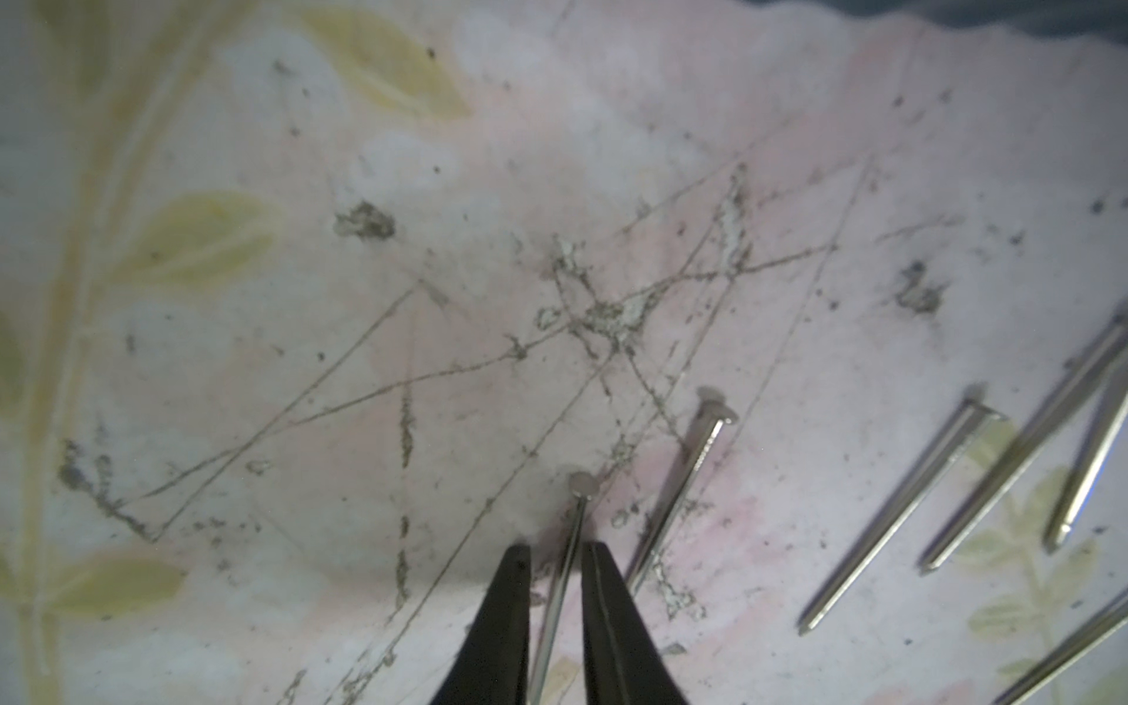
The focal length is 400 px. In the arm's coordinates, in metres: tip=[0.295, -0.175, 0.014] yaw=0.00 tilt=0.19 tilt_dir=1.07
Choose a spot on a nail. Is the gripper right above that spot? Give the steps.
Nail: at (973, 415)
Spot straight below the gripper: (558, 561)
Offset right in the image ≈ 0.100 m
Offset up in the image ≈ 0.033 m
Image right, in the arm's axes = (cos(yaw), sin(yaw)) = (cos(0.00), sin(0.00)) = (1.000, 0.000)
Image up, in the arm's axes = (-sin(yaw), cos(yaw)) = (0.000, 1.000)
Move = offset right × image right + offset up × image up = 0.100 × (1.000, 0.000) + 0.033 × (0.000, 1.000) = (0.100, 0.033) m
Target = tip + move = (0.295, -0.175) + (0.100, 0.033) = (0.395, -0.142) m
Length of the move = √(0.100² + 0.033²) = 0.105 m
Lined up (within 0.02 m)? 0.105 ≥ 0.02, so no
